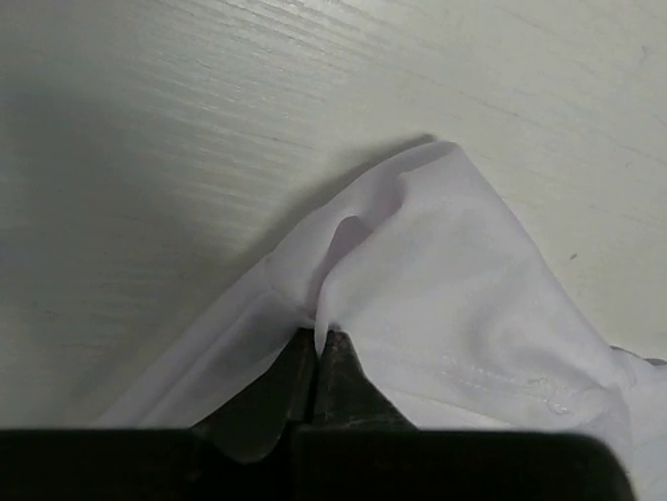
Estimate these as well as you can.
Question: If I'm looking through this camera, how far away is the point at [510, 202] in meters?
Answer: 0.155 metres

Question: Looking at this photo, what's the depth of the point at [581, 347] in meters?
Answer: 0.199 metres

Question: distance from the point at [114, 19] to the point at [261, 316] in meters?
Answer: 0.074 metres

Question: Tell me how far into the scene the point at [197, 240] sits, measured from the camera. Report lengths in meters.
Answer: 0.126 metres

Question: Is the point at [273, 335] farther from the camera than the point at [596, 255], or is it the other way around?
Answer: the point at [596, 255]

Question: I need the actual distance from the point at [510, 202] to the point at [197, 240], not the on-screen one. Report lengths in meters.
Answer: 0.091 metres

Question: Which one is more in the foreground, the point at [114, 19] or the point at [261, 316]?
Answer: the point at [114, 19]

